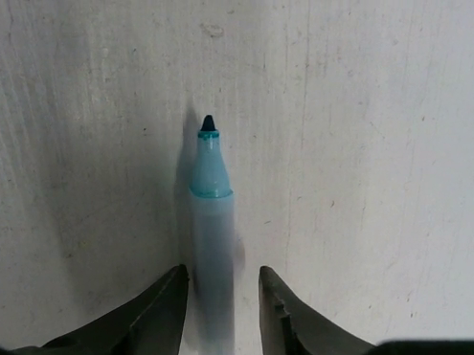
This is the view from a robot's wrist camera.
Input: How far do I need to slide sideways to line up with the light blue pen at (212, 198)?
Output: About 0.3 centimetres to the left, I think.
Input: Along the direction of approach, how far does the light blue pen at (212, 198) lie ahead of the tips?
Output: Estimated 1.3 centimetres.
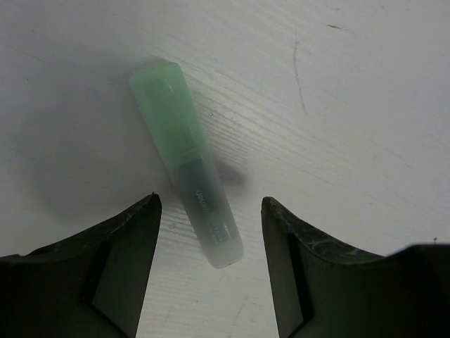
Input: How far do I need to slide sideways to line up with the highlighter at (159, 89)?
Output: About 2.1 centimetres to the left, I think.
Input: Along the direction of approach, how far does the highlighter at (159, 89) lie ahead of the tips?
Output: Estimated 2.2 centimetres.
